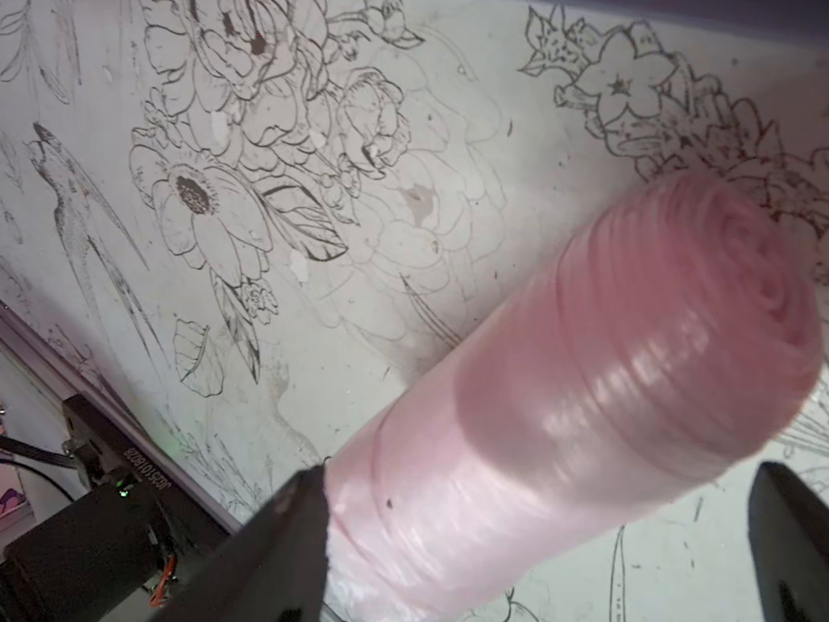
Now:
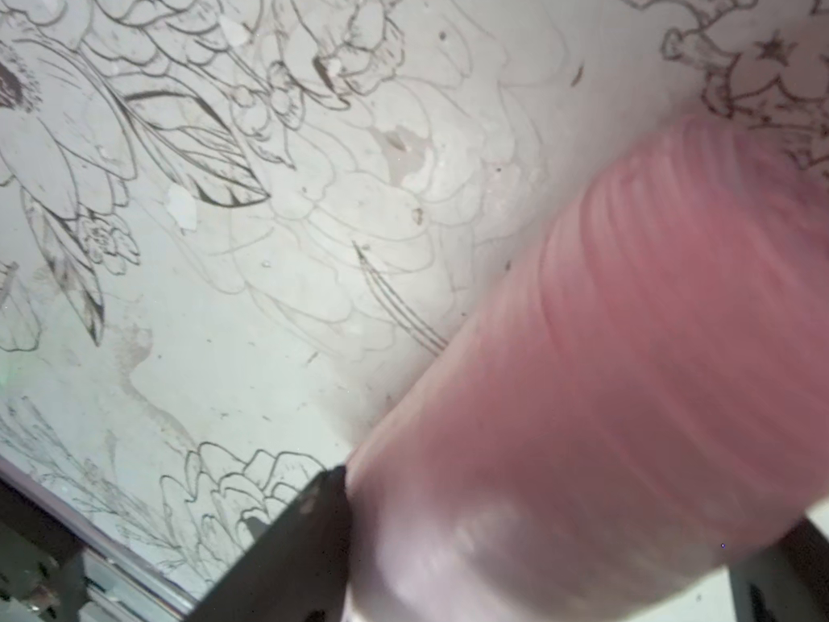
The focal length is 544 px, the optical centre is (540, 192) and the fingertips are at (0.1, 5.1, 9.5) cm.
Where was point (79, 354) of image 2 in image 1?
[246, 392]
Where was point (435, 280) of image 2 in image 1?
[453, 295]
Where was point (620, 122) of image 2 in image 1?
[540, 154]
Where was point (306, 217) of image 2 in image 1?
[370, 260]
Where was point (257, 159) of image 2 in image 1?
[338, 222]
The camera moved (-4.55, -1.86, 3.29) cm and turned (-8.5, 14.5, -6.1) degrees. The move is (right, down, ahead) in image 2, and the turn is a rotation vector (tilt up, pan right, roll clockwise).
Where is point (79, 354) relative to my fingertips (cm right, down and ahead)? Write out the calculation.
In image 1: (246, 392)
Lens distortion: small, but non-square pixels can throw off triangulation
Depth by eye ≈ 18.7 cm
Right of the camera ≈ -15.9 cm
Down from the camera ≈ 5.2 cm
From the fingertips = (right, down, depth) - fingertips = (-15.9, 5.2, 18.7) - (0.1, 5.1, 9.5) = (-16.0, 0.1, 9.2) cm
Between the fingers? no
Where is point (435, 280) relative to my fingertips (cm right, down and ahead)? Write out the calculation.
In image 1: (453, 295)
Lens distortion: small
With the camera's turn undone = (453, 295) rotated by (8.5, -14.5, 6.1) degrees = (298, 200)
Parallax in x = 298 - 435 = -137 px
Pixels from centre = 298 - 540 = -242 px
Depth = (focal length · move right - pixels from centre · move ahead) / parallax = (544 · (-4.55) - (-242) · 3.29) / (-137) = (-2475.2 - (-796.18)) / (-137) = -1679.02 / (-137) = 12.3 cm
Right of the camera = (x - centre x) · depth / focal length = (435 - 540) · 12.3 / 544 = -2.4 cm
Down from the camera = (y - centre y) · depth / focal length = (280 - 192) · 12.3 / 544 = 2.0 cm
From the fingertips = (right, down, depth) - fingertips = (-2.4, 2.0, 12.3) - (0.1, 5.1, 9.5) = (-2.5, -3.1, 2.8) cm
Between the fingers? no
